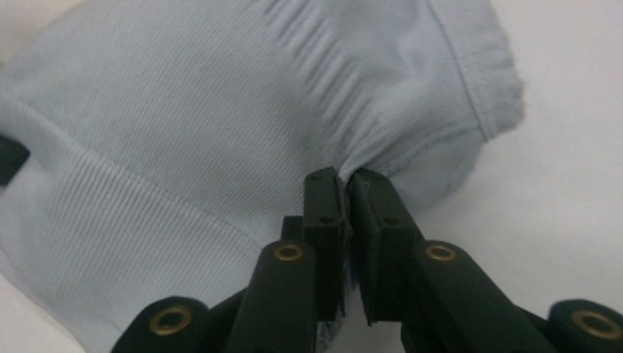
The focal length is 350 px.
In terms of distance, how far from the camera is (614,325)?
5.4 cm

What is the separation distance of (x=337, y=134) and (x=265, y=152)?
2.3cm

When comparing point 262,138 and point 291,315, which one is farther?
point 262,138

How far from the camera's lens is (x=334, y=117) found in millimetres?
106

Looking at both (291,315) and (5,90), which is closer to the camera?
(291,315)

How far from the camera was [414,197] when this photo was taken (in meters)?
0.122

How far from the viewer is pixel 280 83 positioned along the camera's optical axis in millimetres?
102

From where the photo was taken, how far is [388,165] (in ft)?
0.362

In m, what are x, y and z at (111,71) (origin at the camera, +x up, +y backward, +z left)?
(0.030, -0.097, 0.056)

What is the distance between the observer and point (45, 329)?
0.441ft

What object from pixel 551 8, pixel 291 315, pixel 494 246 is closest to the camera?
pixel 291 315

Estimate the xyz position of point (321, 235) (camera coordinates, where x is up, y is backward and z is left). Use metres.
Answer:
(-0.013, -0.077, -0.002)

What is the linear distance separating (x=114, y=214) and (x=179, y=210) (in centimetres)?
1.8

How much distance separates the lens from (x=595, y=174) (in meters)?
0.145

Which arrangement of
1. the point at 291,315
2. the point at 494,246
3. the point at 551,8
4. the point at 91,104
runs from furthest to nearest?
the point at 551,8 > the point at 494,246 > the point at 91,104 > the point at 291,315

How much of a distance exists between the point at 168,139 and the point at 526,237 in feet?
0.440

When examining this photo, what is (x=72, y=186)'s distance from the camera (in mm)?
96

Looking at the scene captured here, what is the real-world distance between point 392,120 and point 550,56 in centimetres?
12.9

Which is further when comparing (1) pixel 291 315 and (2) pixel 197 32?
(2) pixel 197 32

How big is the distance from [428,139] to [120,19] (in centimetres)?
9.8

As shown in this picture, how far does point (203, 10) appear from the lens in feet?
0.322

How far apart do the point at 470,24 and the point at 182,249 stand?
0.356 ft

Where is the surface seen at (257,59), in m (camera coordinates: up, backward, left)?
(0.033, -0.100, 0.015)
